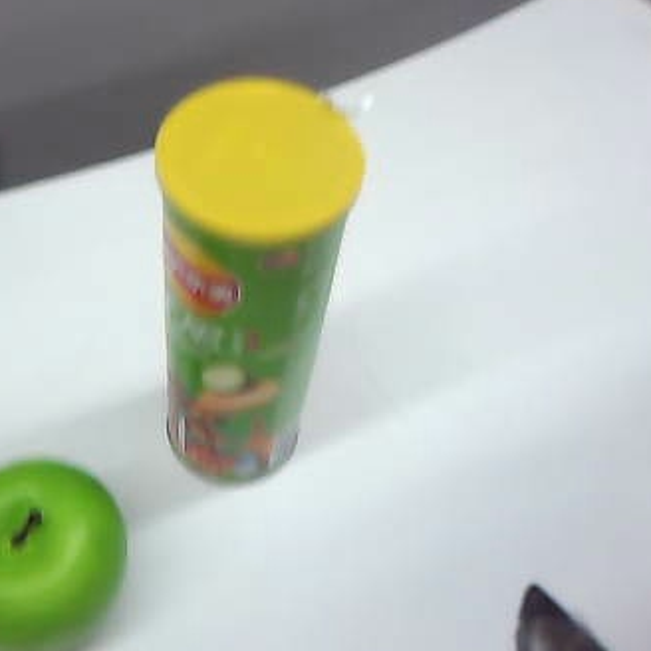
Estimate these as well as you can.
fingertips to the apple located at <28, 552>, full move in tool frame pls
left: 80 mm, then down: 193 mm, then forward: 188 mm

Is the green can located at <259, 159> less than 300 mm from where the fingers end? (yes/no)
yes

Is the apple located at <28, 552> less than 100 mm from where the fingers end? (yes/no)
no

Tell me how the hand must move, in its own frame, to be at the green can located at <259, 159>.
right: 10 mm, then down: 37 mm, then forward: 212 mm

